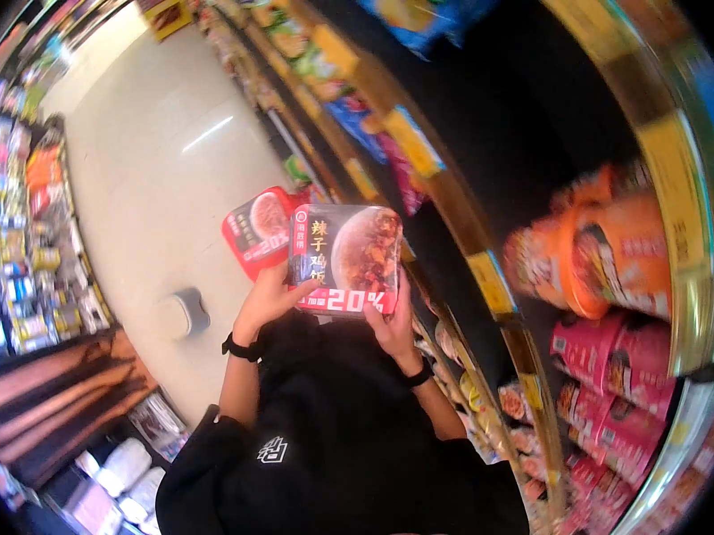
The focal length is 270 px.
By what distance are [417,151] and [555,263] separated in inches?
7.62

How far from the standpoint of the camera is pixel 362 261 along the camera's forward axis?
0.411 metres

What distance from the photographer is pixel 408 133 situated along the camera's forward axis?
285 millimetres

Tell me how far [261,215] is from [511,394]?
0.836 m

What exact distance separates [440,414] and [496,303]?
0.713 ft

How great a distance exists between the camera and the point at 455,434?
15.22 inches

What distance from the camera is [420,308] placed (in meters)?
0.819

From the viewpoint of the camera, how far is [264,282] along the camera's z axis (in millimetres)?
387

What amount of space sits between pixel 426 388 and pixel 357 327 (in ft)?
0.615

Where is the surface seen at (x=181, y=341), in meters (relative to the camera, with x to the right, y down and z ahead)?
(-0.935, 0.401, 1.211)

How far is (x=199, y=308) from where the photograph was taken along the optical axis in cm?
128.7

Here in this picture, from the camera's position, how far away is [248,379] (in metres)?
0.383

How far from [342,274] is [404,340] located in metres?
0.141

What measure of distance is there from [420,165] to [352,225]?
0.144m

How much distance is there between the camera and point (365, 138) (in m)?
0.488

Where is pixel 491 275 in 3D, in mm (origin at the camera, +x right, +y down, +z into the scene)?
(166, 10, 307)

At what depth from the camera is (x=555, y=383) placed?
1.104 ft

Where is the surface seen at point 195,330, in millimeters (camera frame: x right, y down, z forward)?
(-859, 342, 1248)
